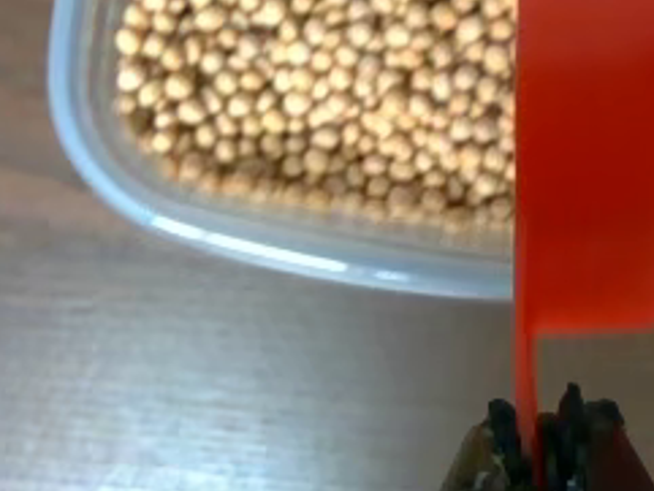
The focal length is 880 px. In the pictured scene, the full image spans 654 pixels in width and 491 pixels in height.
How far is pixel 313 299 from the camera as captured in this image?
0.301 m

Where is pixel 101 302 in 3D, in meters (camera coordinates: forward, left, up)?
(0.309, 0.070, -0.017)

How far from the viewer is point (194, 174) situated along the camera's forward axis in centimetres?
23.6

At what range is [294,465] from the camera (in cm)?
31.1

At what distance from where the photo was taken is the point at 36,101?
0.300m

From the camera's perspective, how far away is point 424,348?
0.981ft

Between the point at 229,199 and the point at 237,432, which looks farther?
the point at 237,432

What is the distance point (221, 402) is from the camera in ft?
1.018

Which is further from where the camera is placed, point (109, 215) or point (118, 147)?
point (109, 215)

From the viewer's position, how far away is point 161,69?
0.234m

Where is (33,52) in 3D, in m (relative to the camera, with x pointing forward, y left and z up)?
(0.297, 0.089, 0.061)

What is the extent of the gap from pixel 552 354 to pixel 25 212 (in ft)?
0.579

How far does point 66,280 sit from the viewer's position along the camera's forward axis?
309mm

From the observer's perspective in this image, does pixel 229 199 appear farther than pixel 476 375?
No

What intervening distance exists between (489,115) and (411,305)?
0.086 meters

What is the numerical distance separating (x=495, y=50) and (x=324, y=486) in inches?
6.39

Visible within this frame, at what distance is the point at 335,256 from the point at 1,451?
157mm

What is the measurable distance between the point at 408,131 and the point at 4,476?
0.183 m

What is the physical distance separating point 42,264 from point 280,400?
88 mm

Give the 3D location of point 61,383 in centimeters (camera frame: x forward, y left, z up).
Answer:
(31.5, 8.3, -4.4)

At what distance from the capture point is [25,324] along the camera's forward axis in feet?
1.026
